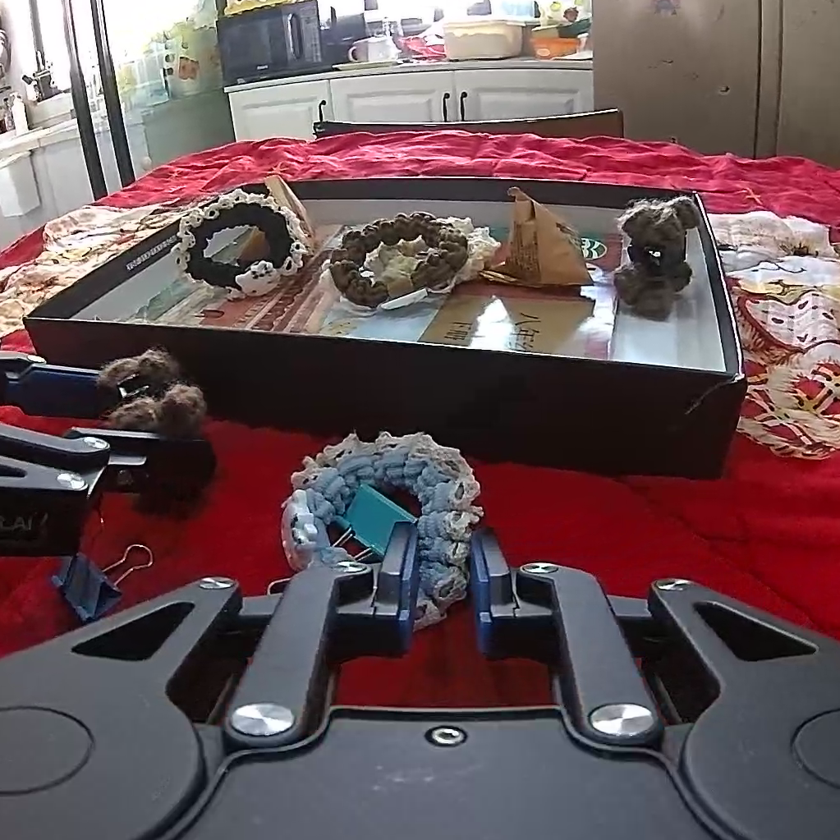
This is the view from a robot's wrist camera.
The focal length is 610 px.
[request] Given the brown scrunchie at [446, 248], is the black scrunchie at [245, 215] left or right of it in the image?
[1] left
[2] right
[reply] 1
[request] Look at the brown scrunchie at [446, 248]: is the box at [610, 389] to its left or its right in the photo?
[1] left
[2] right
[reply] 2
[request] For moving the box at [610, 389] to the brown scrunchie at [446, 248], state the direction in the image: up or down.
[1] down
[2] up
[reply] 2
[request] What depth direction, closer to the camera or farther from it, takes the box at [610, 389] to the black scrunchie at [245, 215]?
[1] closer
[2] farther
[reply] 2
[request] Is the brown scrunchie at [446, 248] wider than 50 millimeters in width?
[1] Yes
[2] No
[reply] 1
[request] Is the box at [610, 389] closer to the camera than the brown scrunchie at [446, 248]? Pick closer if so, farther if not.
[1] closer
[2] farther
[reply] 1
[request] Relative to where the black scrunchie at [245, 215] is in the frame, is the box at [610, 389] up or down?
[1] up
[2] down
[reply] 2
